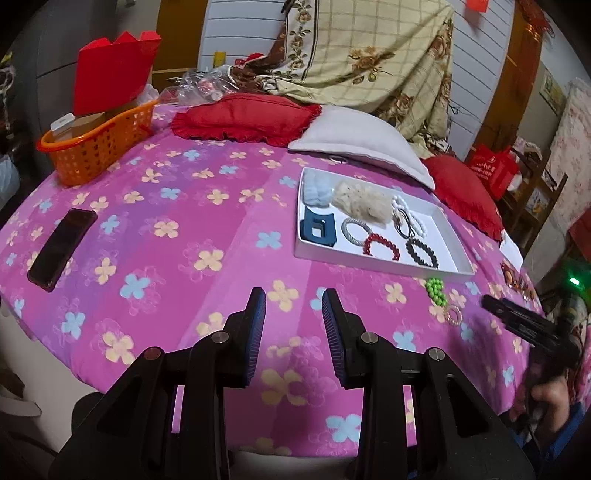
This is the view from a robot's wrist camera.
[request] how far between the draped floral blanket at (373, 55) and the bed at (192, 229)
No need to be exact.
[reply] 108cm.
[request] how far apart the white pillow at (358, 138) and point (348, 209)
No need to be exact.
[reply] 26cm.
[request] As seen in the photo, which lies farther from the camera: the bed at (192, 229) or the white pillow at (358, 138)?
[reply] The white pillow.
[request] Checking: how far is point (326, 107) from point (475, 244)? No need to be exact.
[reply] 60cm.
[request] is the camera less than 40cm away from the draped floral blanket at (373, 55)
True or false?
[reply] False.
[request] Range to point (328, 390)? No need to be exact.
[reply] 19cm.
